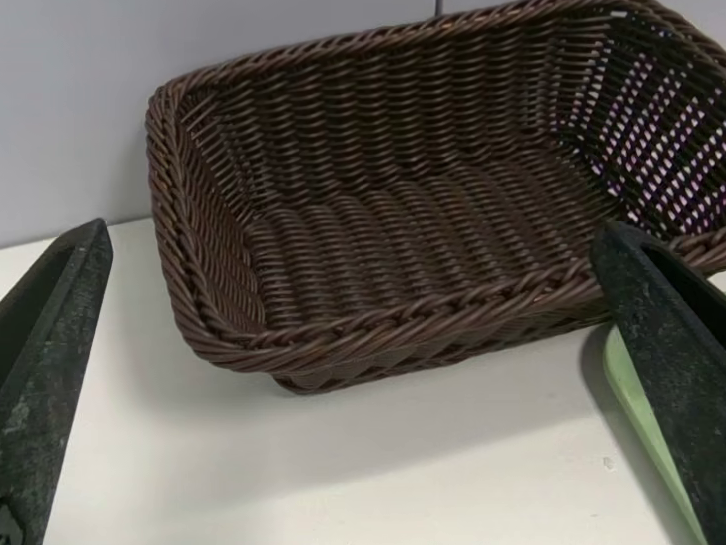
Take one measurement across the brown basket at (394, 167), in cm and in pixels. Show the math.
Real size ~ 18.8 cm
Edges: (460, 13), (530, 339)
Size in the image = sqrt((530 - 460)**2 + (339 - 13)**2) = 333 px
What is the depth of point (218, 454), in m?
0.327
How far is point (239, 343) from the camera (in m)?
0.253
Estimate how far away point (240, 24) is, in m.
0.357
